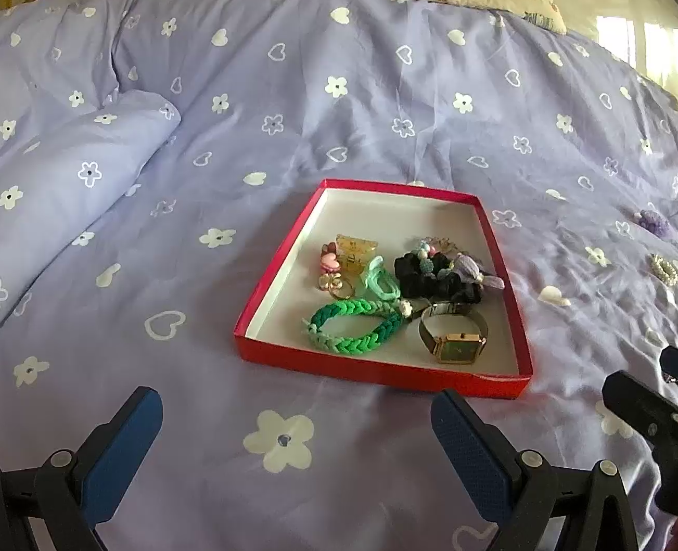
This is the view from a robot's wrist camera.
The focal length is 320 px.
How far from the camera would you say the point at (144, 267) is in inches?
=> 12.3 inches
What's the camera depth reading for the point at (502, 265) in inches?
=> 10.9 inches
What is the distance between the camera and the point at (405, 177) in inches?
=> 19.0 inches
How much distance separates the camera from the point at (562, 182) in inches?
=> 18.3 inches
How far back from the lens is the point at (113, 148) in inches?
=> 16.4 inches
